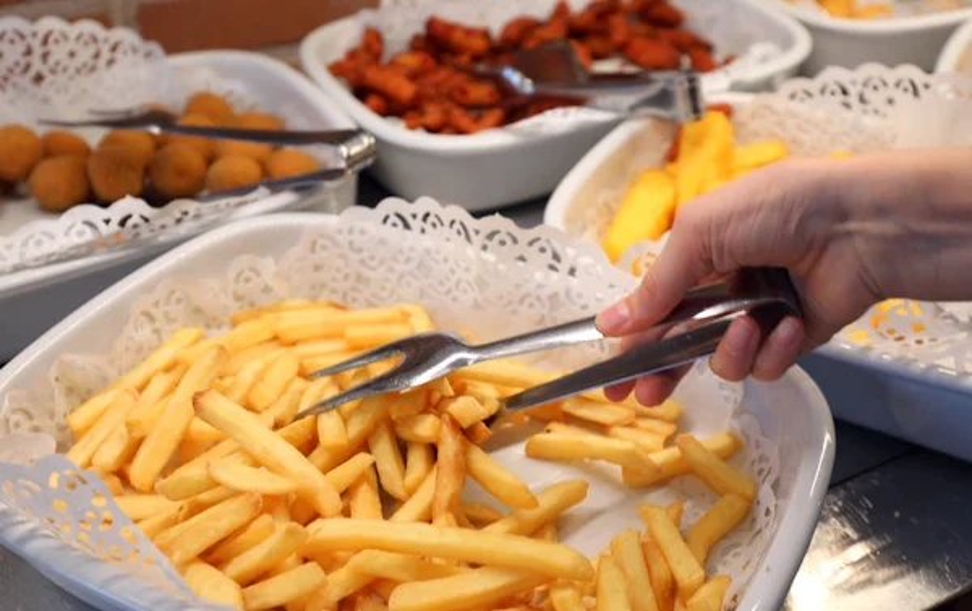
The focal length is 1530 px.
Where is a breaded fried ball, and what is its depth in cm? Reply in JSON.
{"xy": [60, 182], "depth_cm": 73.6}
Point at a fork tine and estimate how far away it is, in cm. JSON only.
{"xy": [355, 394], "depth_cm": 58.4}
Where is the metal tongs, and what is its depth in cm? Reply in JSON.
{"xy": [614, 370], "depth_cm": 57.0}
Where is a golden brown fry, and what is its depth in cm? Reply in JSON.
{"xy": [451, 545], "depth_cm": 52.8}
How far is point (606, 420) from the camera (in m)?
0.611
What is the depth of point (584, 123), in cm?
79.7
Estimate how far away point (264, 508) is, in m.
0.554
